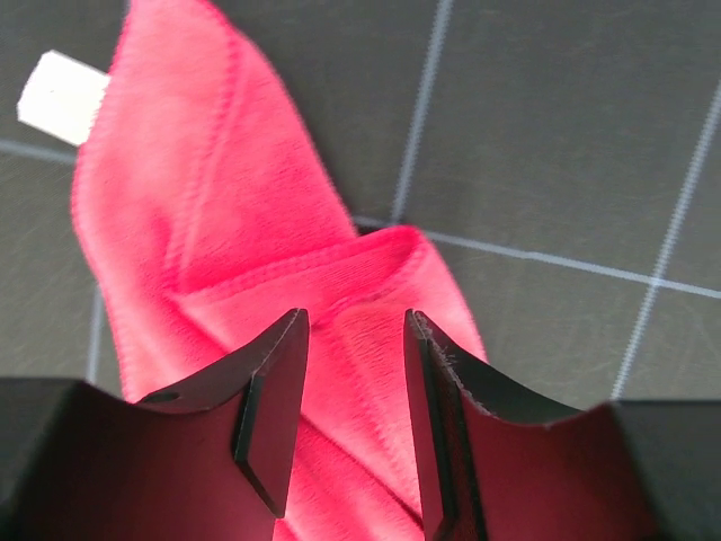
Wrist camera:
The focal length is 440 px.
How broad is the small white tag (mm)? -> 25 millimeters
How far apart, point to point, are the towel at <214, 225> and the small white tag at <63, 92> (mm)? -> 69 millimeters
How far does the camera sit from the towel (mm)? -> 156 millimeters
